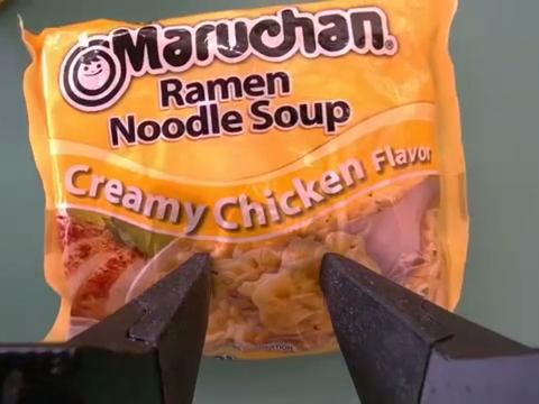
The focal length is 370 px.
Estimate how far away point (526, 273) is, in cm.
12.4
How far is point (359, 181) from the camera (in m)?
0.10
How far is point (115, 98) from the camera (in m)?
0.10
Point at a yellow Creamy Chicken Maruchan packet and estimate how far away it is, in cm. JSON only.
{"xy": [244, 168], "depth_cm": 9.7}
